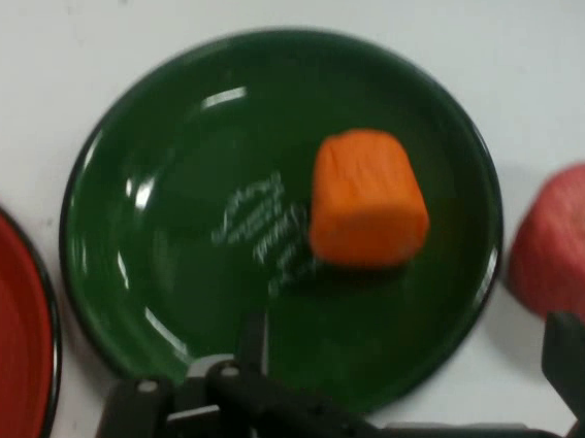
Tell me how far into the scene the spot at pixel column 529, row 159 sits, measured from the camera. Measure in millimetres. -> Depth: 341 millimetres.
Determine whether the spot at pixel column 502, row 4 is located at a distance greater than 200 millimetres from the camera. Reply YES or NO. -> YES
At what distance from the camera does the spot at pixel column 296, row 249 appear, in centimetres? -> The depth is 32.3 centimetres.
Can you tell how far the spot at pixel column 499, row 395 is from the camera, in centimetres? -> 28.9 centimetres.
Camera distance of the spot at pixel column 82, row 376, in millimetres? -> It's roughly 305 millimetres from the lens.
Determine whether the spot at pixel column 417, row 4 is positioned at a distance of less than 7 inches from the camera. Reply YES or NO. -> NO
